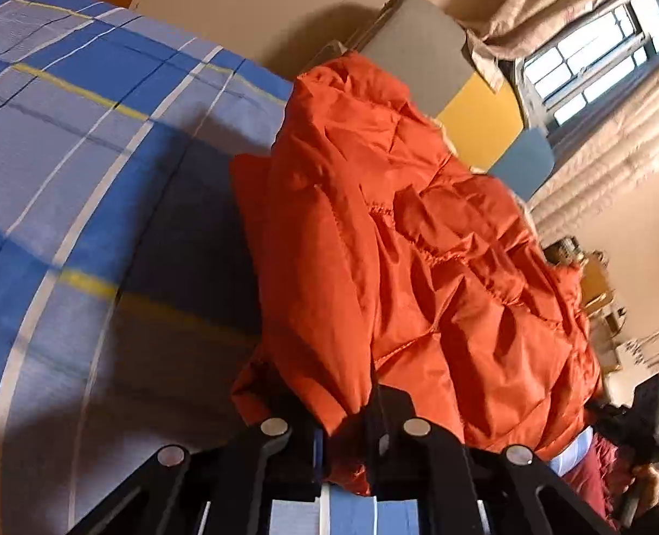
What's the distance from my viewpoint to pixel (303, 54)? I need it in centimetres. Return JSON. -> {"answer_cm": 122}
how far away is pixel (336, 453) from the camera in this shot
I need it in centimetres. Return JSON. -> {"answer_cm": 8}
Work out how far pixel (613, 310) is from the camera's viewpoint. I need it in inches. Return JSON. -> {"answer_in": 88}
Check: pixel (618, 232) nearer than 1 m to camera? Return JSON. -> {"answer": false}
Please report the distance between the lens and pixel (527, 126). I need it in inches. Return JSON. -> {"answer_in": 47}
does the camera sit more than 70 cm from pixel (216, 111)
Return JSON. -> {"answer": false}
